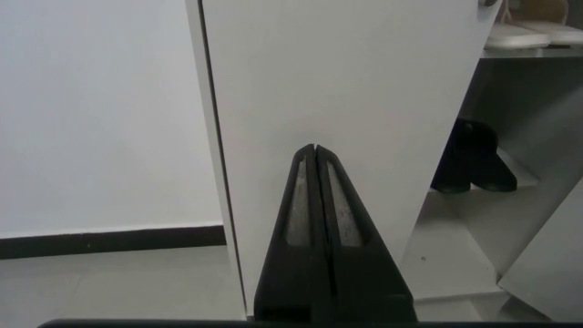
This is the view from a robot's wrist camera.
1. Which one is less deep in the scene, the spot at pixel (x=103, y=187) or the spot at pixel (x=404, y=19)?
the spot at pixel (x=404, y=19)
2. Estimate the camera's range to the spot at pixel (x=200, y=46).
roughly 19.6 cm
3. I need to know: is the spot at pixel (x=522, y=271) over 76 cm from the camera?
no
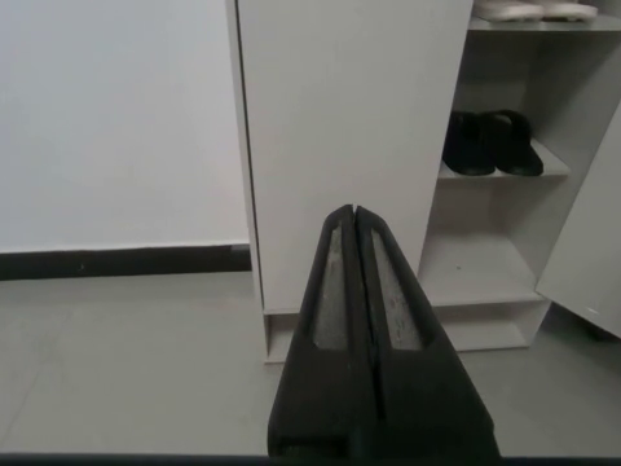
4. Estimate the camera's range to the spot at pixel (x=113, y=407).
roughly 64.2 cm
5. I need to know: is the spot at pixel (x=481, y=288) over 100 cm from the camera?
no
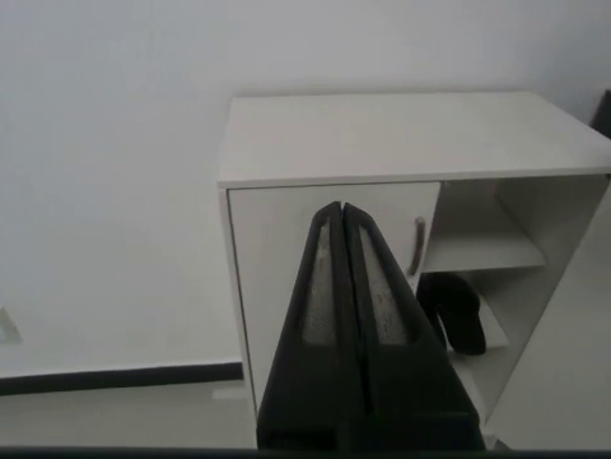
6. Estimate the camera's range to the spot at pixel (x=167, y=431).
roughly 88.7 cm
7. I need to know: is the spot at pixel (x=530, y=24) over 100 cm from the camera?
no
